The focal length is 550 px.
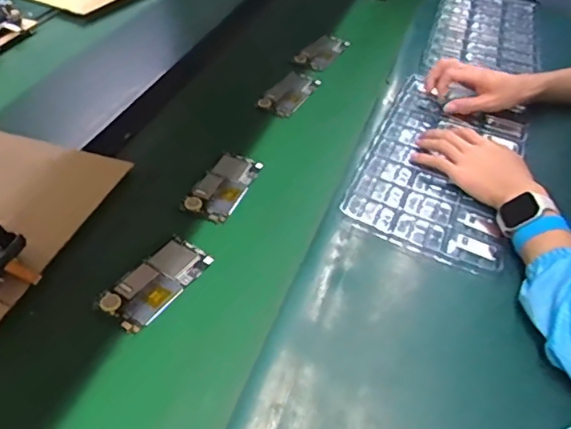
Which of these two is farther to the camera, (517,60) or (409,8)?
(409,8)

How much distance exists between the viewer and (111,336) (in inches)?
22.72

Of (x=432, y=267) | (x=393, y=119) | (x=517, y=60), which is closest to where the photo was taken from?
(x=432, y=267)

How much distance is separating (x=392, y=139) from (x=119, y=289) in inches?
17.27

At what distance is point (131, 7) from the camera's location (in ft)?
3.673

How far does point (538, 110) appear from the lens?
2.823 ft

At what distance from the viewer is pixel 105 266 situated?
601mm

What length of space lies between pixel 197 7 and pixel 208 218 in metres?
0.736

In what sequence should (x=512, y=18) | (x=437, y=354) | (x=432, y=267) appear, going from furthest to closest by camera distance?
(x=512, y=18) → (x=432, y=267) → (x=437, y=354)

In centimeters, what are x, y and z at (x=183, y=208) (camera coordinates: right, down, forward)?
(-12.4, -0.7, 66.9)

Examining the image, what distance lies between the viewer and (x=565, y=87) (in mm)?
864

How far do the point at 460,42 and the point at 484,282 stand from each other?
59.3 cm

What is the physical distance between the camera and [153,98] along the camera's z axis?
2.746 ft

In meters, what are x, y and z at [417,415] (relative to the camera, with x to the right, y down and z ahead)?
(0.120, 0.183, 0.499)

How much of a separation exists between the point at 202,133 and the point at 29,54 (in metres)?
0.392

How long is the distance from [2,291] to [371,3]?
0.965 metres

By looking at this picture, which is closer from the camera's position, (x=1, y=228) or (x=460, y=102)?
(x=1, y=228)

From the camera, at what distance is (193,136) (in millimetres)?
740

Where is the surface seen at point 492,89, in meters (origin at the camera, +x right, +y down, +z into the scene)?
(0.316, -0.192, 0.840)

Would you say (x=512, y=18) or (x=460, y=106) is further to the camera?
(x=512, y=18)

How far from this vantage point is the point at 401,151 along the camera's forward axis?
77.1 cm

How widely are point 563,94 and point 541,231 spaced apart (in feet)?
1.196

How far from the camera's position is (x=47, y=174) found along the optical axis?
0.653 meters
